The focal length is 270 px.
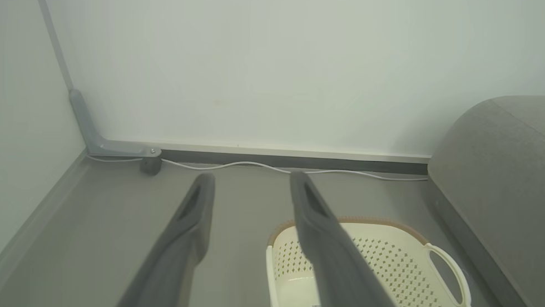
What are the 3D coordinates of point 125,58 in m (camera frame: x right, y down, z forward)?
(-0.368, -0.241, 0.661)

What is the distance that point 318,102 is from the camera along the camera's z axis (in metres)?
0.762

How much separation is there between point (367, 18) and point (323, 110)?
0.252 metres

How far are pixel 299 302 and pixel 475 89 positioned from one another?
28.43 inches

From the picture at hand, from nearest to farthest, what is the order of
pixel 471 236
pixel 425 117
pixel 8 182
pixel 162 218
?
pixel 8 182
pixel 471 236
pixel 162 218
pixel 425 117

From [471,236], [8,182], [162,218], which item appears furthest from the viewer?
[162,218]

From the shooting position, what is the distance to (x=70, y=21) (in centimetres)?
59.8

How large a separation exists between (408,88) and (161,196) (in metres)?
0.737

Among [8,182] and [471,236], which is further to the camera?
[471,236]

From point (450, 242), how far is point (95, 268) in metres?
0.844

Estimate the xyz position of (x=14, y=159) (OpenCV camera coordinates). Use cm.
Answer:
(-52.4, 1.2, 50.5)

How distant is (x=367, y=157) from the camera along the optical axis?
2.884 ft

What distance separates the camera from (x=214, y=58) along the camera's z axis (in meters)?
0.675

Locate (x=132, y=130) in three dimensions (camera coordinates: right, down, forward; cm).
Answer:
(-42.2, -6.9, 79.6)

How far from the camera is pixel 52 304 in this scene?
1.564 feet

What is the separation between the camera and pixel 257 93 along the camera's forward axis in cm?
73.9

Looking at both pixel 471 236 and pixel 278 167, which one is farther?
pixel 278 167

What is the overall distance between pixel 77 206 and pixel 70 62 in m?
0.374

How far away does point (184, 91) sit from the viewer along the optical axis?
726 mm

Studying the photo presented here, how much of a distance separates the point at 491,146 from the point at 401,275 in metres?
0.317

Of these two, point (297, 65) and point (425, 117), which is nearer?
point (297, 65)

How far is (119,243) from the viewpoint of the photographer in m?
0.603

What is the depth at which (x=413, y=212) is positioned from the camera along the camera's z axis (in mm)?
779
